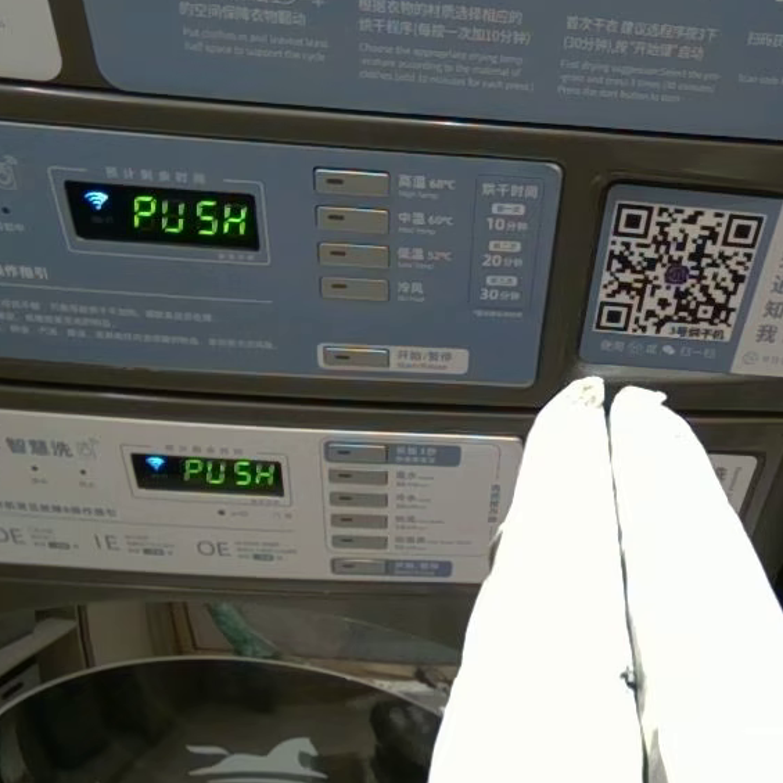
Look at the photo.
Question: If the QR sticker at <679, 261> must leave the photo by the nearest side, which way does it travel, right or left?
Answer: Right

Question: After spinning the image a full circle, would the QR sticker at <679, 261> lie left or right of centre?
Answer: Right

